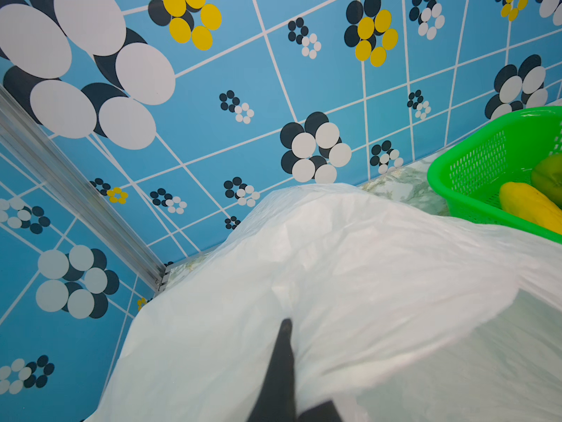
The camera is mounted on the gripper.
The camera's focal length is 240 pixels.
<question>Figure out the depth difference between the point at <209, 15> and the closer point at <544, 215>
[a] 9.3 centimetres [b] 15.2 centimetres [c] 5.7 centimetres [d] 3.5 centimetres</question>
<answer>a</answer>
<question>Of the point at <265, 357> and the point at <418, 163>, which is a longer way from the camera?
[a] the point at <418, 163> [b] the point at <265, 357></question>
<answer>a</answer>
<question>Give me the depth of the point at <489, 83>.
[a] 49.4 centimetres [b] 73.9 centimetres</question>
<answer>a</answer>
<question>Report the depth value at the point at <549, 23>.
[a] 72.3 centimetres [b] 118.4 centimetres [c] 27.0 centimetres [d] 44.2 centimetres</question>
<answer>d</answer>
<question>Let me know the depth of the point at <367, 57>.
[a] 199.2 centimetres [b] 43.8 centimetres [c] 93.5 centimetres [d] 20.6 centimetres</question>
<answer>b</answer>
